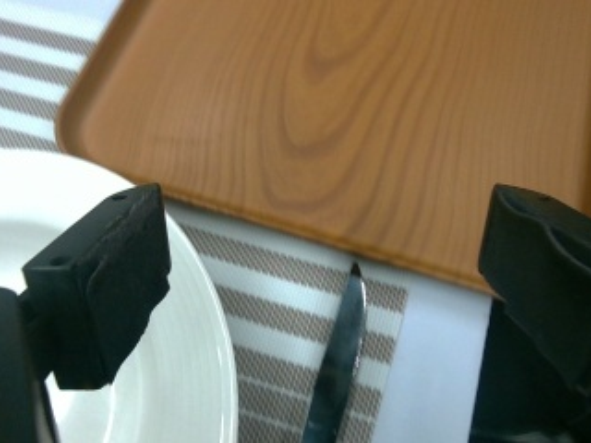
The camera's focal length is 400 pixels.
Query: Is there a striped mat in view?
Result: Yep.
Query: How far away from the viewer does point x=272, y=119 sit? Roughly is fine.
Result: 21 centimeters from the camera.
